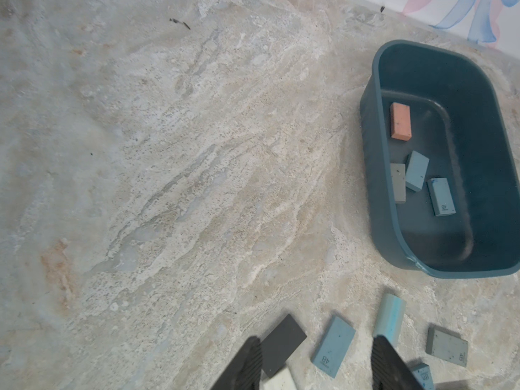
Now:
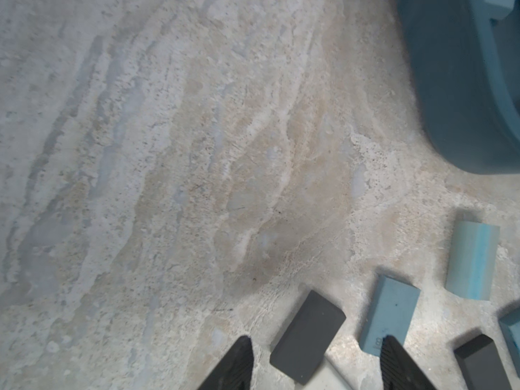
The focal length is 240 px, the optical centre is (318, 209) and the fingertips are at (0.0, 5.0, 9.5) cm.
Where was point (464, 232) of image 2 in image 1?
[386, 299]
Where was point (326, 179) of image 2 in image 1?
[312, 247]
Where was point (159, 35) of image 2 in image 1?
[244, 152]
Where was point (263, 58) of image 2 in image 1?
[294, 176]
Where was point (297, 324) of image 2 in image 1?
[274, 334]
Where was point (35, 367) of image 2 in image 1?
[96, 318]
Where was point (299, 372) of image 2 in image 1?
[269, 367]
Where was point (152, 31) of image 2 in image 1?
[241, 149]
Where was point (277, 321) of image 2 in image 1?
[262, 329]
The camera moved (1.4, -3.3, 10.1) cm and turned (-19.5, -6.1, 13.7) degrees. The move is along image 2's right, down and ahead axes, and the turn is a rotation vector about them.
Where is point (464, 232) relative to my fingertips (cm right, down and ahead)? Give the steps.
In image 1: (386, 299)
Lens distortion: small
Without the rotation = (386, 299) rotated by (19.5, 6.1, -13.7) degrees = (420, 195)
Parallax in x = 420 - 464 = -44 px
Pixels from centre = 420 - 318 = 102 px
Depth = (focal length * move right - pixels from centre * move ahead) / parallax = (240 * 1.4 - 102 * 10.1) / (-44) = (336 - 1030.2) / (-44) = -694.2 / (-44) = 15.8 cm
Right of the camera = (x - centre x) * depth / focal length = (464 - 318) * 15.8 / 240 = 9.6 cm
Down from the camera = (y - centre y) * depth / focal length = (232 - 209) * 15.8 / 240 = 1.5 cm
Offset = (right, down, depth) - fingertips = (9.6, 1.5, 15.8) - (0.0, 5.0, 9.5) = (9.6, -3.5, 6.3) cm
Would closing now pinch that exact spot? no
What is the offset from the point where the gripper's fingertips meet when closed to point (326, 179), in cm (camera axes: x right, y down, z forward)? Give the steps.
In image 1: (312, 247)
Lens distortion: small, but non-square pixels can throw off triangulation
Depth by eye ~ 14.6 cm
Right of the camera = (x - centre x) * depth / focal length = (326 - 318) * 14.6 / 240 = 0.5 cm
Down from the camera = (y - centre y) * depth / focal length = (179 - 209) * 14.6 / 240 = -1.8 cm
Offset = (right, down, depth) - fingertips = (0.5, -1.8, 14.6) - (0.0, 5.0, 9.5) = (0.5, -6.8, 5.1) cm
Would closing now pinch that exact spot? no
